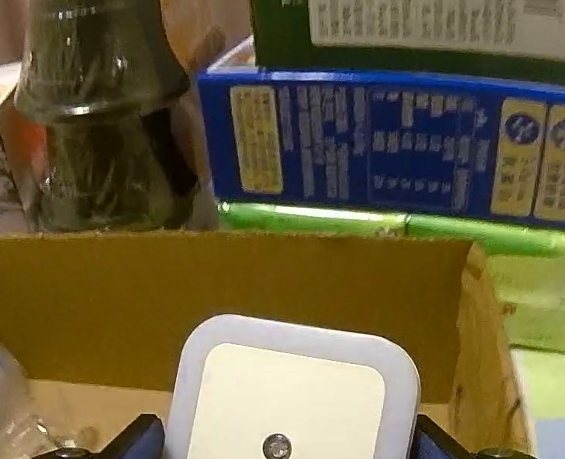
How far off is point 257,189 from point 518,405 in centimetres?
23.2

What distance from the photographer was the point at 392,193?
0.355 metres

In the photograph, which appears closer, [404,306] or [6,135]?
[404,306]

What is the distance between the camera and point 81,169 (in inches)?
14.55

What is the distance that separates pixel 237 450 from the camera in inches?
4.36

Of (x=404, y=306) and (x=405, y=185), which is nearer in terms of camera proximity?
(x=404, y=306)

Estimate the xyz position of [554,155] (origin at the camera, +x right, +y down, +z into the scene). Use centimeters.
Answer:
(16.0, -4.6, 31.0)

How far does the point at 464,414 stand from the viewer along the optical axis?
279 millimetres

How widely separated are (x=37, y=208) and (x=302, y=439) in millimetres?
358

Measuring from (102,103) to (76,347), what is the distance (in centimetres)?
15.8

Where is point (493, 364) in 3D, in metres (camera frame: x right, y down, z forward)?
(0.089, 0.055, 0.223)

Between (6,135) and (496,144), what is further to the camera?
(6,135)

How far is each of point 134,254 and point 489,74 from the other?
225 millimetres

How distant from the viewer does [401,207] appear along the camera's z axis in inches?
14.05

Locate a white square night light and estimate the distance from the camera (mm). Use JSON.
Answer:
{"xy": [292, 439], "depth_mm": 109}

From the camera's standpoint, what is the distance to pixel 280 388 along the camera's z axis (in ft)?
0.371

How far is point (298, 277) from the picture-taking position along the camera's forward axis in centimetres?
30.6

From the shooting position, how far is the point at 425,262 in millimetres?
287
